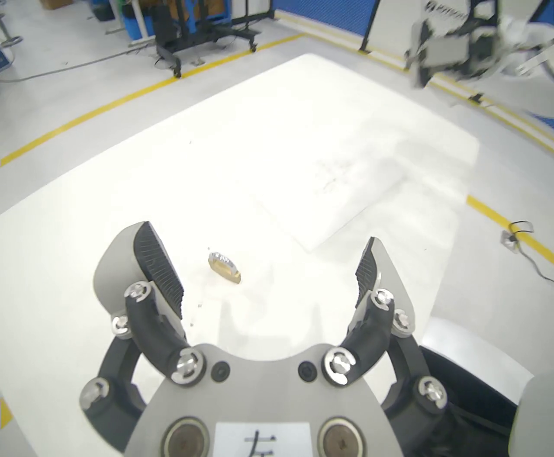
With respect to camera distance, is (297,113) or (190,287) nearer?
(190,287)

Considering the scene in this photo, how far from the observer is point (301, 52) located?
90.07 inches

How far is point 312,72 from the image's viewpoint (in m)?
0.594

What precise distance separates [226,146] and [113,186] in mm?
210

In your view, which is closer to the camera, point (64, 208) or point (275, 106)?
point (64, 208)

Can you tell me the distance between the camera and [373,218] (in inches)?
14.09

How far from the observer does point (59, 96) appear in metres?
1.695

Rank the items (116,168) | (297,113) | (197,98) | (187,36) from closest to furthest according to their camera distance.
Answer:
1. (116,168)
2. (297,113)
3. (197,98)
4. (187,36)

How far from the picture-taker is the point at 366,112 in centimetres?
51.8

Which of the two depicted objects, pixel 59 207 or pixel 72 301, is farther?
pixel 59 207

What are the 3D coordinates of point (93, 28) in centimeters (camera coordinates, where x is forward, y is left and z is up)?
(252.8, 244.4, 279.2)

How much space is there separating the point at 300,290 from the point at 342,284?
0.207 ft

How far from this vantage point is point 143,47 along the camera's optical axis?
7.364ft

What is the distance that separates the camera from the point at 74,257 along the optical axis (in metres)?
0.273

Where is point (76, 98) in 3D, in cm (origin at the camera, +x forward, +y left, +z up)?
(169.8, 172.0, 116.7)

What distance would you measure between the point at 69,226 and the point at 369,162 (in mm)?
538

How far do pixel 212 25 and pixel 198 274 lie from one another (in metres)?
2.937

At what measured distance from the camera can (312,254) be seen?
31.5 centimetres

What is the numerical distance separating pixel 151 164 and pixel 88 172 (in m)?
0.106

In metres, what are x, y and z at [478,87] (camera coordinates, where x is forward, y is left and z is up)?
(2.083, -2.355, 1.593)

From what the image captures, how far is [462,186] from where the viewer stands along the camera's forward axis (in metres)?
0.432

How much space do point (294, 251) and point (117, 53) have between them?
3228 millimetres

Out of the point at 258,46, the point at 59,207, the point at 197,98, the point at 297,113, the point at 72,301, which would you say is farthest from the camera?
the point at 258,46
